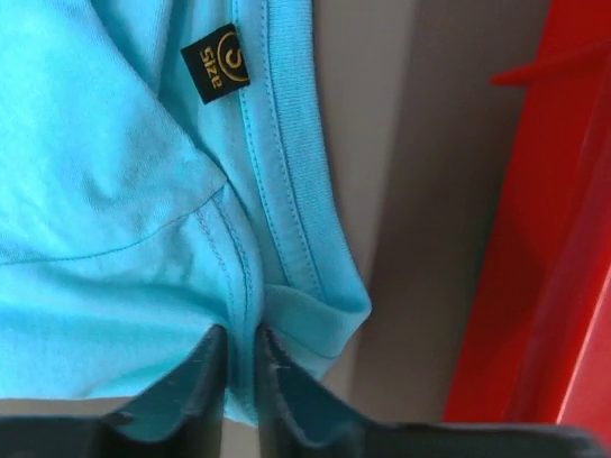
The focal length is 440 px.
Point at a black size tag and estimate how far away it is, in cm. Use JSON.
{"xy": [216, 63], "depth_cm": 12.3}
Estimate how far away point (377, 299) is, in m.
0.14
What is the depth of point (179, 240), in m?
0.14
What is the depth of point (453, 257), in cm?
13.8
